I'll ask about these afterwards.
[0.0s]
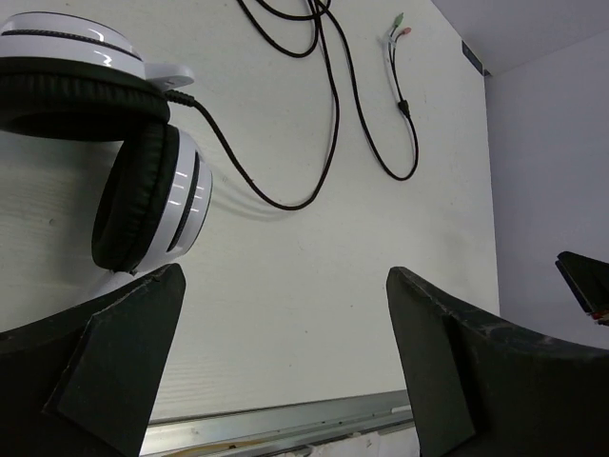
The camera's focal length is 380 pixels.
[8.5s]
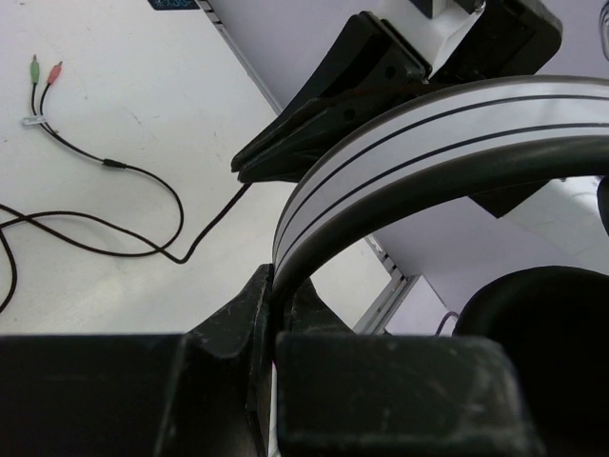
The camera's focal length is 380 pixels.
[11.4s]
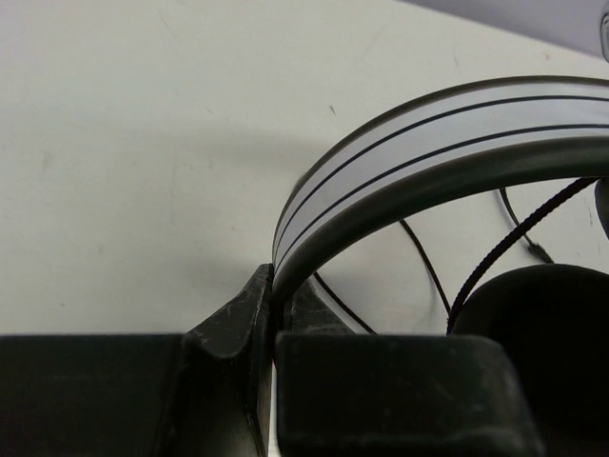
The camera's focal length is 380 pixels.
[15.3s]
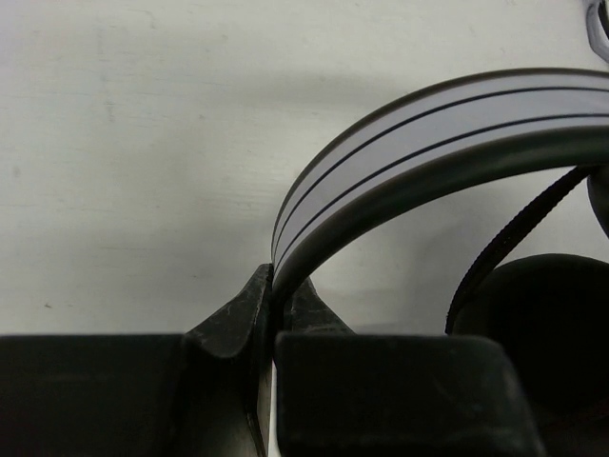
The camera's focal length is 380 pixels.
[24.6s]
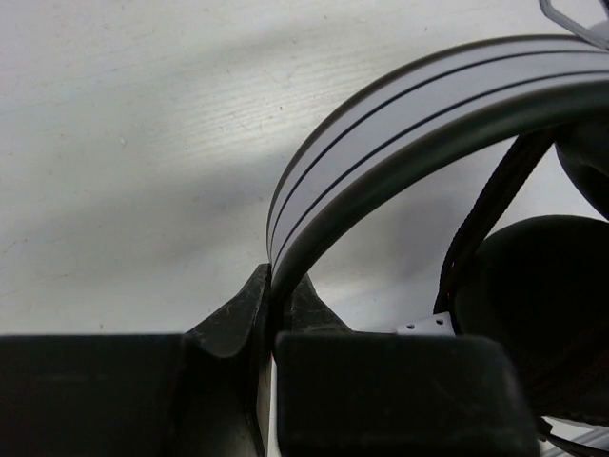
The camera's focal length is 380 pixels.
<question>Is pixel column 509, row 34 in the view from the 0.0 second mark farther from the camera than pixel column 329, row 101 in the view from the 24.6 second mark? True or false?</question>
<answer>True</answer>
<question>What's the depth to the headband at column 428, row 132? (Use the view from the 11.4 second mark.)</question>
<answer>~0.089m</answer>
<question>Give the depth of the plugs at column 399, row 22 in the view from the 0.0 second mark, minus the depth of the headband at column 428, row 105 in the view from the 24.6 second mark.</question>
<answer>0.514m</answer>
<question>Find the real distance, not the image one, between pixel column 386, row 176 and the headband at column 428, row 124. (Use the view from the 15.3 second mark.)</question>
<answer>~0.019m</answer>
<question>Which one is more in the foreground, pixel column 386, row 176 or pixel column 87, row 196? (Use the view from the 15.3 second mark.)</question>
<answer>Pixel column 386, row 176</answer>
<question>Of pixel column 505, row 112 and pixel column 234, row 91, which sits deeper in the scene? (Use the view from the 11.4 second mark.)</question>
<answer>Pixel column 234, row 91</answer>
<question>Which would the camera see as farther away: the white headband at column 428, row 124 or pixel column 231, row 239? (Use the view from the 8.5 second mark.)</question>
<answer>Pixel column 231, row 239</answer>
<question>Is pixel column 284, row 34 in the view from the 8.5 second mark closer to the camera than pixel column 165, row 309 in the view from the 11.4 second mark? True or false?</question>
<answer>False</answer>
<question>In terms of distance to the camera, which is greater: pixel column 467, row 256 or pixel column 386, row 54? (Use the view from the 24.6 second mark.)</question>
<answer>Pixel column 386, row 54</answer>
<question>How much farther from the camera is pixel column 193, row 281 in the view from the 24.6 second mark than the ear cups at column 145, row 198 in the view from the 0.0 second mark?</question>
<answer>0.044m</answer>
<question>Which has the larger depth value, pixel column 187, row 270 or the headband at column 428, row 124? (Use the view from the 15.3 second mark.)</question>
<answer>Pixel column 187, row 270</answer>
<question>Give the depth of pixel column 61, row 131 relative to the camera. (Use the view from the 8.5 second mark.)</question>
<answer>~0.479m</answer>
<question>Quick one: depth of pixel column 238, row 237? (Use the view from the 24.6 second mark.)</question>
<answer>~0.246m</answer>
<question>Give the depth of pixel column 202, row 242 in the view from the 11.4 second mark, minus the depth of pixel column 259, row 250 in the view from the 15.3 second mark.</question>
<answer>0.096m</answer>
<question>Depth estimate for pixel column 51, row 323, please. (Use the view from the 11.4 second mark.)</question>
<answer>~0.296m</answer>
